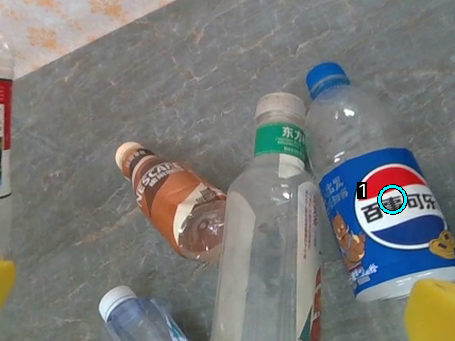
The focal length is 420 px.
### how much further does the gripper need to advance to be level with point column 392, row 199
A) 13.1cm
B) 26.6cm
A) 13.1cm

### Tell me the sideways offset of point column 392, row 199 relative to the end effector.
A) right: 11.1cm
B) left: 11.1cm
A) right: 11.1cm

